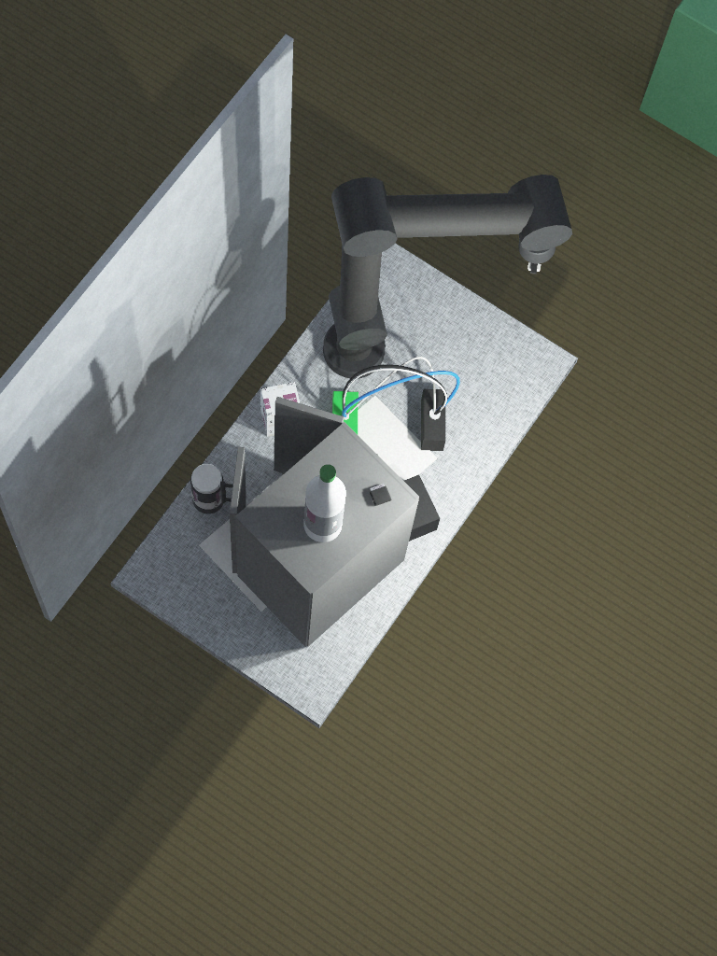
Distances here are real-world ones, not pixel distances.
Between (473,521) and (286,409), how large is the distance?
1339 mm

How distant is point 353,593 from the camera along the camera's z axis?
3950mm

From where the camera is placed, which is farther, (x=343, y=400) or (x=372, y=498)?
(x=343, y=400)

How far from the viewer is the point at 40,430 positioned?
3924mm

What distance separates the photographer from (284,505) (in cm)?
370.4

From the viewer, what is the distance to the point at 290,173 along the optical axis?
536.4cm

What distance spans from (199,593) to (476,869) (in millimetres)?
1180

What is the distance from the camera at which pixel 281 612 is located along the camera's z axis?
13.046 ft

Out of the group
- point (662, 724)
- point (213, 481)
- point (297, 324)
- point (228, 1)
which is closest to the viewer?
point (213, 481)

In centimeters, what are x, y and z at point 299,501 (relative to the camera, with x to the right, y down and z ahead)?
(-11.8, 4.8, 370.8)

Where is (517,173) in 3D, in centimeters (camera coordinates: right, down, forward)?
(46.3, -88.6, 540.1)

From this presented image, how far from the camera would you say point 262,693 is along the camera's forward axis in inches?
190.42

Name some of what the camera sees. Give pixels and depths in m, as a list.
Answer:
- jar (206, 488): 3.988 m

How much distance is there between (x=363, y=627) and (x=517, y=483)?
1.15m

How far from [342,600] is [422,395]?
0.55 metres

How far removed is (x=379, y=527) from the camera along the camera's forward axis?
3.70 metres

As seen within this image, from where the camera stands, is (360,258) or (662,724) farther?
(662,724)

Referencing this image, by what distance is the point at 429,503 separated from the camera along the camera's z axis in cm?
406.5
